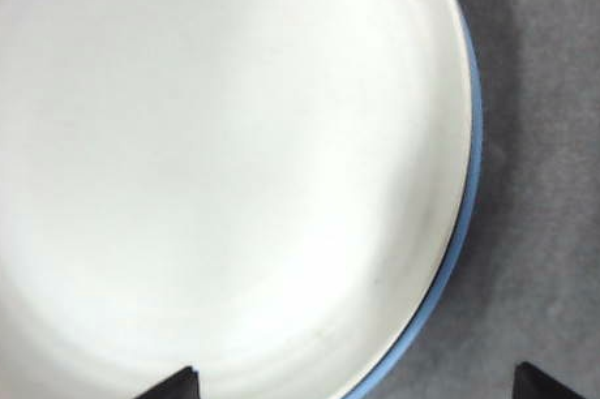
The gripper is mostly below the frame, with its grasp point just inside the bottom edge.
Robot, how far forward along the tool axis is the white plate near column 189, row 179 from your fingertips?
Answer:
3.9 in
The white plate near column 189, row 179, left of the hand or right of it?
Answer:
left
